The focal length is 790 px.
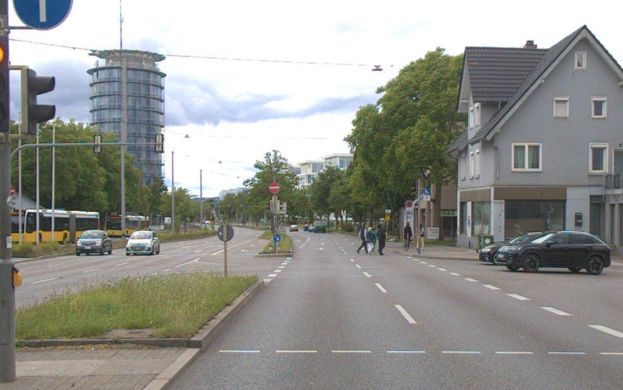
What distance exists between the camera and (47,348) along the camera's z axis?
9640 millimetres

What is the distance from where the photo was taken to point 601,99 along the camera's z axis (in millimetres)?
43504

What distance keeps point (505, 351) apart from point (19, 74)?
256 inches

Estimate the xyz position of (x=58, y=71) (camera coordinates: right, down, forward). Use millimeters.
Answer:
(-2472, -1146, 7904)

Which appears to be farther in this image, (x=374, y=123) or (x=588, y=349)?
(x=374, y=123)

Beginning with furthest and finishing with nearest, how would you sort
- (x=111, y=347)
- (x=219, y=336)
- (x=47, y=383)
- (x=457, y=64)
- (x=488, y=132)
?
1. (x=457, y=64)
2. (x=488, y=132)
3. (x=219, y=336)
4. (x=111, y=347)
5. (x=47, y=383)

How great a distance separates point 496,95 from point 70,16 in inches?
1618

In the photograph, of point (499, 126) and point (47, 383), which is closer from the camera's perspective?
point (47, 383)

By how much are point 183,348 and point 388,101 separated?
53574mm

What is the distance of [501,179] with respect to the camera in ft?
143

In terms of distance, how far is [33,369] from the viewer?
8.40m

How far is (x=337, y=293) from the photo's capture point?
1831cm

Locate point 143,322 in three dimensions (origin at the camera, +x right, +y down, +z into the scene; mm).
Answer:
(-2282, 1643, 10748)

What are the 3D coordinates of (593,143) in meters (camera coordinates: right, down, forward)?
(15.75, -2.75, 43.49)

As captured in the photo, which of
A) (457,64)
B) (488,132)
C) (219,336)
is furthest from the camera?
(457,64)

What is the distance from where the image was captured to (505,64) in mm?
48205

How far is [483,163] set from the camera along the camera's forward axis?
46.5 meters

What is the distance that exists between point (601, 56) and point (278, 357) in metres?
39.1

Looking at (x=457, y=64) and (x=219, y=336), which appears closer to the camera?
(x=219, y=336)

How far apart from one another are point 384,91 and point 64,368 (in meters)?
58.4

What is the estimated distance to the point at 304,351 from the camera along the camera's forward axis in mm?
9782

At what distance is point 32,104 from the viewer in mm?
7645

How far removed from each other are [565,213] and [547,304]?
2874cm
